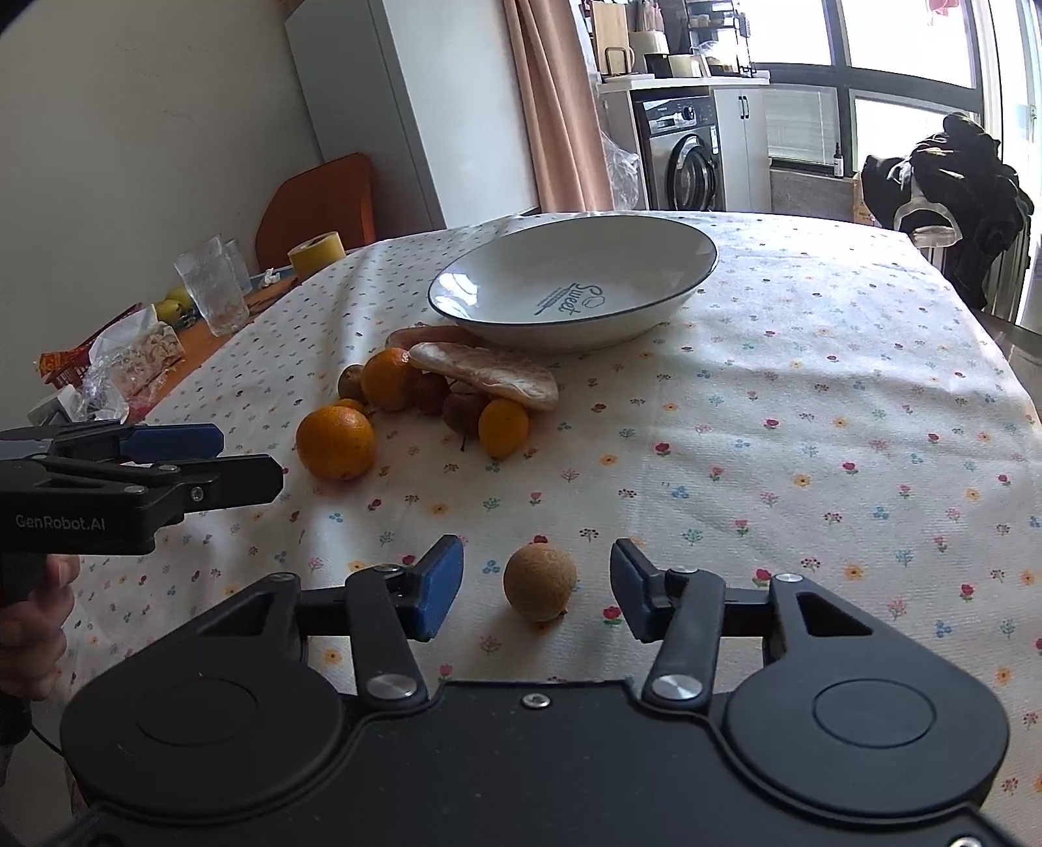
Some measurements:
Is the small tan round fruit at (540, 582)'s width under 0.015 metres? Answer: no
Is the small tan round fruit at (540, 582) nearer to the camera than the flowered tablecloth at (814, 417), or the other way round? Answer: small tan round fruit
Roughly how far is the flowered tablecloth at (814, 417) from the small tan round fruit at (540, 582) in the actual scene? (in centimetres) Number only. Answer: 15.7
